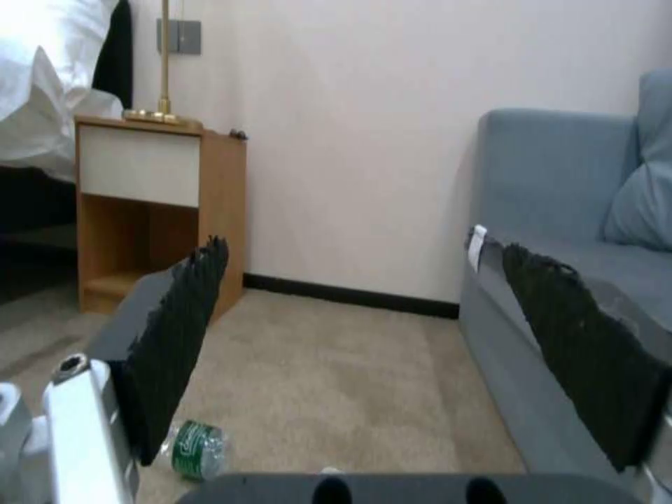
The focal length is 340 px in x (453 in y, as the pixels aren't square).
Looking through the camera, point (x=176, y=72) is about 132.5 cm away.
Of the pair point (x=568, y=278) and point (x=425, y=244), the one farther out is point (x=425, y=244).
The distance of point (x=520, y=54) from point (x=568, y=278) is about 133.7 cm.
